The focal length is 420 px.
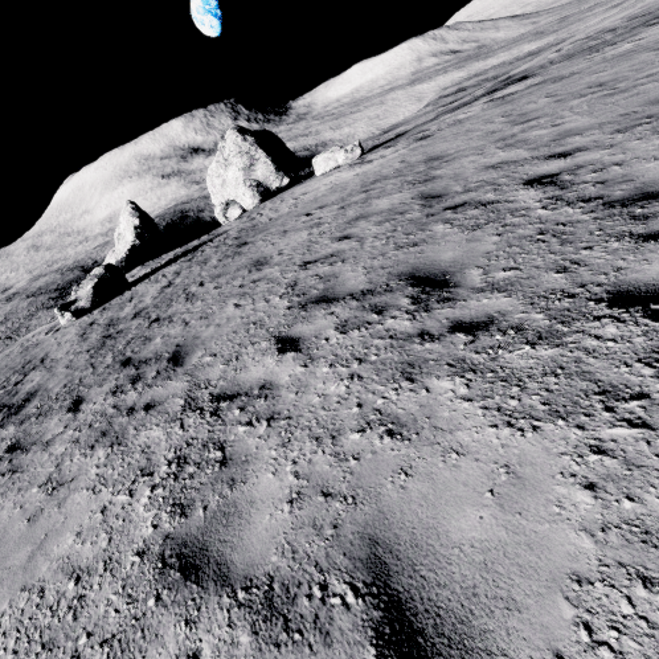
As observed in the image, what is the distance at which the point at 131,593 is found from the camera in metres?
2.84

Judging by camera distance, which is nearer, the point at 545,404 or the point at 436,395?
the point at 545,404

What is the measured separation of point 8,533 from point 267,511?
10.6ft

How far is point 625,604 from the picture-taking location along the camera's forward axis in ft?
5.68

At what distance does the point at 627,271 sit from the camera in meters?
3.82

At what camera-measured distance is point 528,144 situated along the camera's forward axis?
29.2 feet

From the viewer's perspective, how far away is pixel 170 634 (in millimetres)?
2441

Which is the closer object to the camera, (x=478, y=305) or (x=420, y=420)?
(x=420, y=420)

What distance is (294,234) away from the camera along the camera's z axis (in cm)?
1149

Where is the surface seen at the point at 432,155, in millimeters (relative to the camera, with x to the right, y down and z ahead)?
(2956, -4964, 12720)

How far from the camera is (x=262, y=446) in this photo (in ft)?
12.2

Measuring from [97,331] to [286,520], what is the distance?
449 inches

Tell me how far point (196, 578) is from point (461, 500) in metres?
1.83

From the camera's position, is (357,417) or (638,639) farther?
(357,417)

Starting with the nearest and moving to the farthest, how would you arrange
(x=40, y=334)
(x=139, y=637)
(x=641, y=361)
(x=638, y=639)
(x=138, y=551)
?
(x=638, y=639) → (x=139, y=637) → (x=641, y=361) → (x=138, y=551) → (x=40, y=334)

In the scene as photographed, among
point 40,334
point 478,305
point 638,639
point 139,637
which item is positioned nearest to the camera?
point 638,639

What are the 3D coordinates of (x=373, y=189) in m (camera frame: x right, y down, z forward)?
(1.21, -3.79, 12.03)

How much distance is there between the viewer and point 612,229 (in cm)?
458

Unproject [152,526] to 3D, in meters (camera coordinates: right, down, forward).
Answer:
(-1.47, 1.64, 3.39)

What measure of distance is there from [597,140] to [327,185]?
12146mm

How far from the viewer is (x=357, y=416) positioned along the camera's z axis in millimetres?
3571

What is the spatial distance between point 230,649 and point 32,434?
6.01 metres

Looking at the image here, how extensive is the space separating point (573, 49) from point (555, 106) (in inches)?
497
